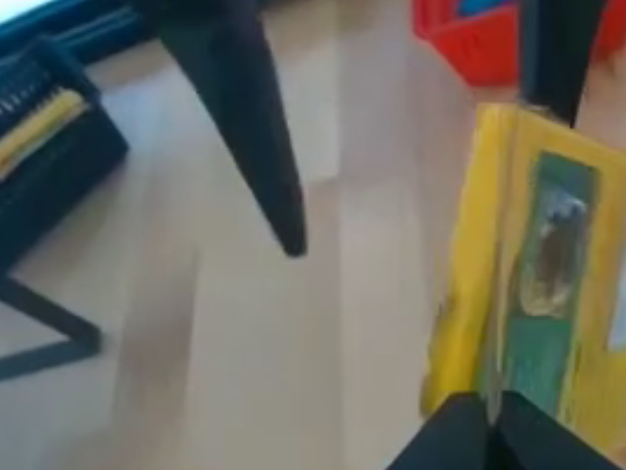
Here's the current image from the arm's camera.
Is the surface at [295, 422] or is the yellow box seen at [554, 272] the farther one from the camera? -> The surface at [295, 422].
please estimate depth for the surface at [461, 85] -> It's roughly 43.0 centimetres from the lens.
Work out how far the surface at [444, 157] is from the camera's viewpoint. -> It's roughly 40.7 centimetres from the lens.
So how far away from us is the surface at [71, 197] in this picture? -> Depth: 53.4 centimetres.
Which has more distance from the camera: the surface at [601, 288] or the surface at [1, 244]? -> The surface at [1, 244].
